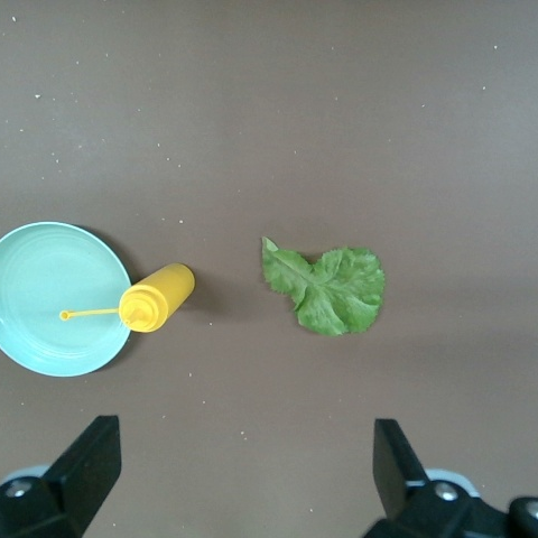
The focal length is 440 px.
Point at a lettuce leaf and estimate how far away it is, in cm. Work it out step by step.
Pixel: (327, 289)
Edges: (267, 283), (382, 295)
Apparent size = √((382 − 267)² + (295 − 283)²) = 116 px
Real size ≈ 14.6 cm
Distance = focal length × real size ÷ apparent size = 440 × 14.6 ÷ 116 = 55.4 cm
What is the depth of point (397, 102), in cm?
51.1
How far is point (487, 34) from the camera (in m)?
0.50
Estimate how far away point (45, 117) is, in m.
0.52
